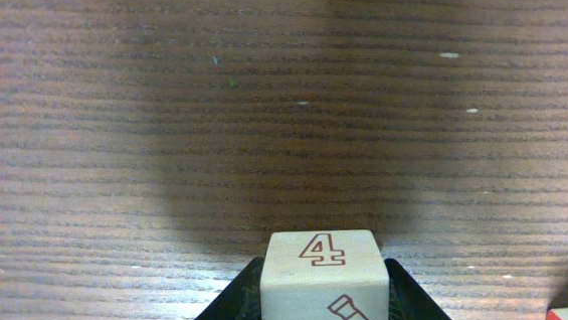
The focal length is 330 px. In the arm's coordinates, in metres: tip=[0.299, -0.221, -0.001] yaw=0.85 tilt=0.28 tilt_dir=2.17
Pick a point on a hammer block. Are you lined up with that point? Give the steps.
Hammer block: at (325, 276)
Where the gripper would land: (321, 276)
Offset right in the image ~ 0.000 m
Offset up in the image ~ 0.011 m
Image right, in the arm's axes = (cos(yaw), sin(yaw)) = (cos(0.85), sin(0.85)) = (0.660, 0.751)
Image up, in the arm's axes = (-sin(yaw), cos(yaw)) = (-0.751, 0.660)
Move = offset right * image right + offset up * image up = 0.000 * (0.660, 0.751) + 0.011 * (-0.751, 0.660) = (-0.008, 0.007) m
Target = tip + move = (0.299, -0.221) + (-0.008, 0.007) = (0.291, -0.214) m
Length of the move = sqrt((-0.008)**2 + 0.007**2) = 0.011 m
Lined up (within 0.02 m)? 0.011 < 0.02, so yes
